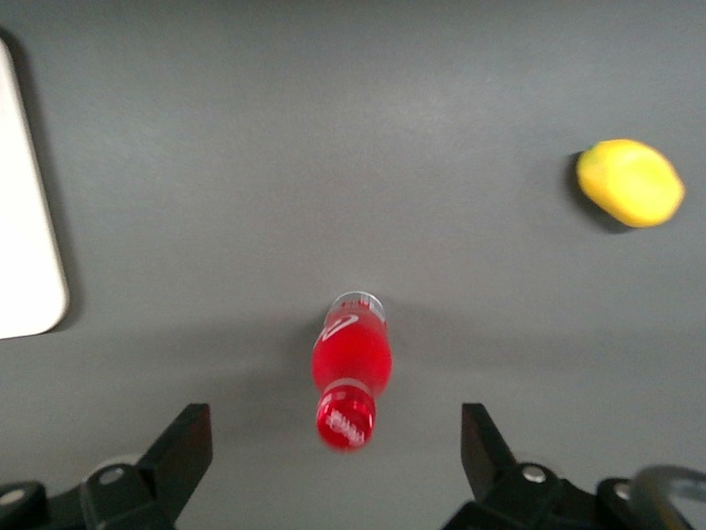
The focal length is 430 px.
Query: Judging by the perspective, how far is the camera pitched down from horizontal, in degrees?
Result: 84
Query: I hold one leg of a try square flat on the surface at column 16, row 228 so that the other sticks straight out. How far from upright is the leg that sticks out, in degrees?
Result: 0
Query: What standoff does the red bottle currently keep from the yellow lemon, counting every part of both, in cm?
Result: 18.3
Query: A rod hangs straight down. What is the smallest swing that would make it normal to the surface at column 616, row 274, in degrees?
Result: 0
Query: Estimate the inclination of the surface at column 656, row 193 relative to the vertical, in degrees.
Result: 85
